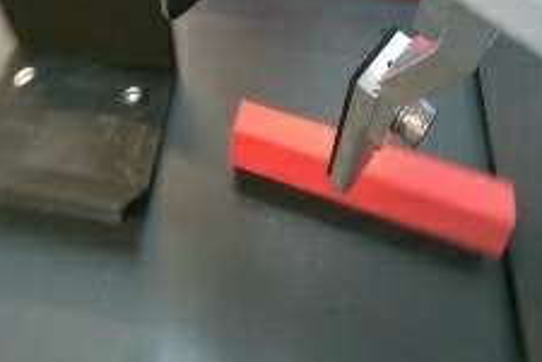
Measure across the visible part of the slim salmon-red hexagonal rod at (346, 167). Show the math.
Real span ≈ 14.8 cm
Endpoints: (234, 130), (513, 223)
Span in the image = √((513 − 234)² + (223 − 130)²) = 294 px
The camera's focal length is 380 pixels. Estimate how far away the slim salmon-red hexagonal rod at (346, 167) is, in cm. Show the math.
Depth = focal length × real span ÷ span in the image = 380 × 14.8 ÷ 294 = 19.1 cm
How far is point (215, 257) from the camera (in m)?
0.211
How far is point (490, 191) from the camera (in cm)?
19.5
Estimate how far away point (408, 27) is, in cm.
28.5
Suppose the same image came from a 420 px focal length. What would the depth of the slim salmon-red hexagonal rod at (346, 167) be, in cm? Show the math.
Depth = focal length × real span ÷ span in the image = 420 × 14.8 ÷ 294 = 21.1 cm
